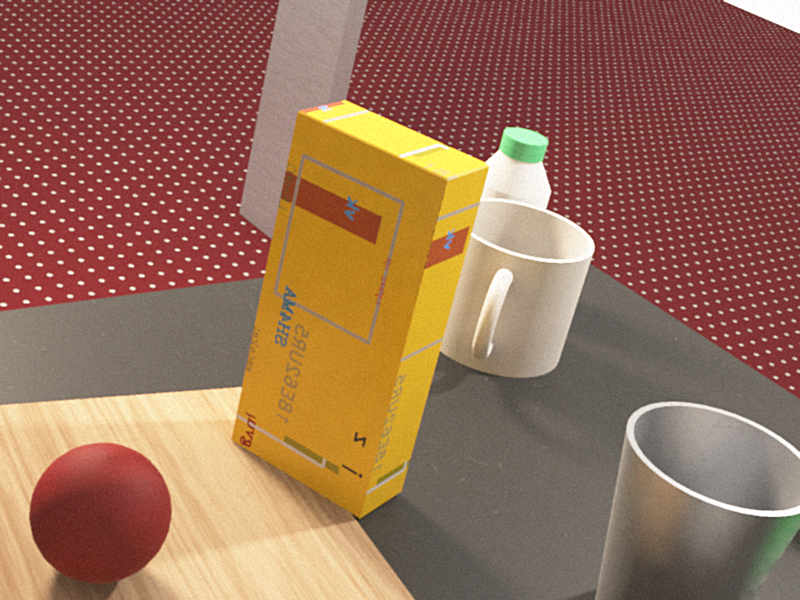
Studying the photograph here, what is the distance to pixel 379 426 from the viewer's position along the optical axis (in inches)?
25.16

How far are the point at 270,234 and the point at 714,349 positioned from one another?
1.647 metres

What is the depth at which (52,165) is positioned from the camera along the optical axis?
2593mm

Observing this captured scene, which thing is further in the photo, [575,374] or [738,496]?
[575,374]

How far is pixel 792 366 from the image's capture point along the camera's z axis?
2.537 metres

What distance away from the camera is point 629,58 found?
4.411 metres

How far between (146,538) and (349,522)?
0.130m

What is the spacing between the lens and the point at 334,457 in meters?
0.660

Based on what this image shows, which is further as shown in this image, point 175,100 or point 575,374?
point 175,100

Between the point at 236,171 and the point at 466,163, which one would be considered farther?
the point at 236,171

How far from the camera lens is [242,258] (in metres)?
2.417

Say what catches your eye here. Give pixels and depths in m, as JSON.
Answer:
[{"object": "ball", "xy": [100, 513], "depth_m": 0.544}, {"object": "mug", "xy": [516, 290], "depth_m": 0.805}]

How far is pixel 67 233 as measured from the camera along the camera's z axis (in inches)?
92.44

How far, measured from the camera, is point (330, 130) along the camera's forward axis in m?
0.611

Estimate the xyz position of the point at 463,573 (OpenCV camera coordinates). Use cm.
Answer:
(3.0, 13.0, 64.3)

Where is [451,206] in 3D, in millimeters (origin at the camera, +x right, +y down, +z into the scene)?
(23, -41, 597)

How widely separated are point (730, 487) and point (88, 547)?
0.985ft

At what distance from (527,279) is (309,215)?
210mm
